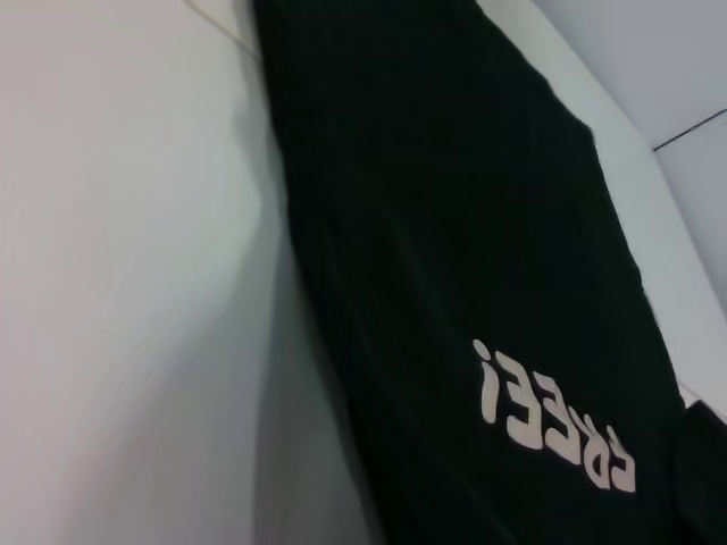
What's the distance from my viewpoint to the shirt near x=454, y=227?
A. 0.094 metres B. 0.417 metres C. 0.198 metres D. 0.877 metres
B.
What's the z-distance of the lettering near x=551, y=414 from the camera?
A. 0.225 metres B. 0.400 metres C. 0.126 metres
B.
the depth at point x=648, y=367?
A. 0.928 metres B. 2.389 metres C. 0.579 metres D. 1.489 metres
C.
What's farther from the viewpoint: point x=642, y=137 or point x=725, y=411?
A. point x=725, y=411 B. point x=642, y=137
B.
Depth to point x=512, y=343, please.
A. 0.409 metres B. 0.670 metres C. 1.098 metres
A.
